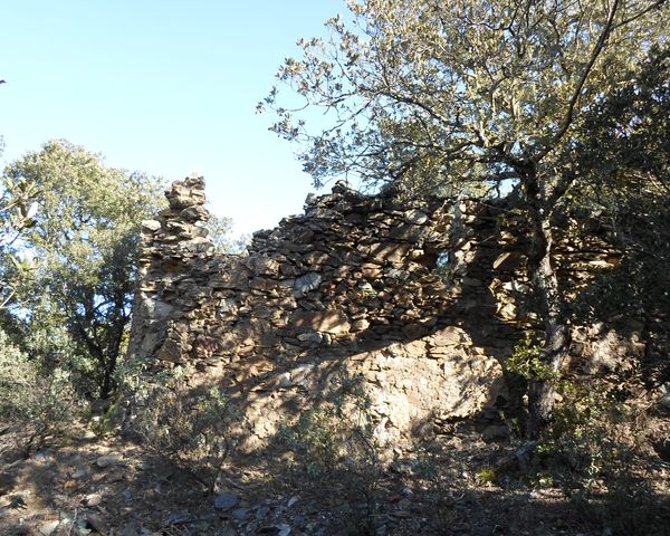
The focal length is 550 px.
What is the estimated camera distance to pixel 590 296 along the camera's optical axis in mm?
5285

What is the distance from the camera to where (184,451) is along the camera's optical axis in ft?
23.6

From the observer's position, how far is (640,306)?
489 centimetres

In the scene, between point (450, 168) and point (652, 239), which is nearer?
point (652, 239)

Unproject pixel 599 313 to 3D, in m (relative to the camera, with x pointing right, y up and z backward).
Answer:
(2.52, -0.43, -5.20)

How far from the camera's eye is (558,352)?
304 inches

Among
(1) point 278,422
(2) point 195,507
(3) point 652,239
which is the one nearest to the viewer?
(3) point 652,239

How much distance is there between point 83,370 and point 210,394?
3774mm

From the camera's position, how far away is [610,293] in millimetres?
5039

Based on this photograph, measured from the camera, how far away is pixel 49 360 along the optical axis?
955cm

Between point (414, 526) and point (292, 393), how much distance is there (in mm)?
3027

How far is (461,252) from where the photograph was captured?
9016 millimetres

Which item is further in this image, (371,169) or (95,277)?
(95,277)

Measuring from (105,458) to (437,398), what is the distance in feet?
16.0

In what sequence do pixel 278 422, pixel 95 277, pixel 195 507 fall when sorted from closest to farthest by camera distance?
pixel 195 507 → pixel 278 422 → pixel 95 277

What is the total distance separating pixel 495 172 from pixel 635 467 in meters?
4.76

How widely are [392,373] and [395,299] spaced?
47.4 inches

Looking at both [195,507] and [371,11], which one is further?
[371,11]

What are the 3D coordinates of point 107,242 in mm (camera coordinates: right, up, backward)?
(-5669, 627, -13602)

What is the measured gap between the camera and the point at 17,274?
14.3 ft

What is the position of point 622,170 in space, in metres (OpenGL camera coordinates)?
(2.90, 0.99, -5.51)

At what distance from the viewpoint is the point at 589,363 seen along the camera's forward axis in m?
8.23

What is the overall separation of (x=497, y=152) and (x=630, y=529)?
5.23 m
